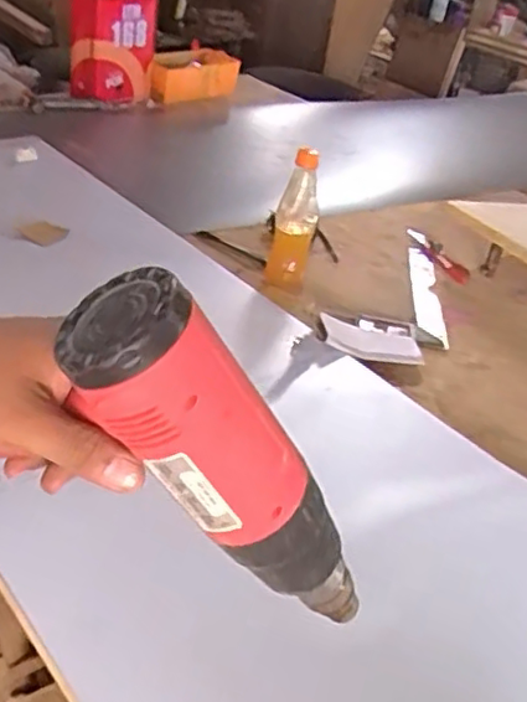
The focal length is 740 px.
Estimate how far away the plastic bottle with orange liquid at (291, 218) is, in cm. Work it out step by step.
Edges: (313, 148), (279, 286)
Actual size ≈ 19.9 cm
Size in the image = √((313 − 279)² + (286 − 148)²) = 142 px
Distance = focal length × actual size / size in the image = 740 × 19.9 / 142 = 103.7 cm
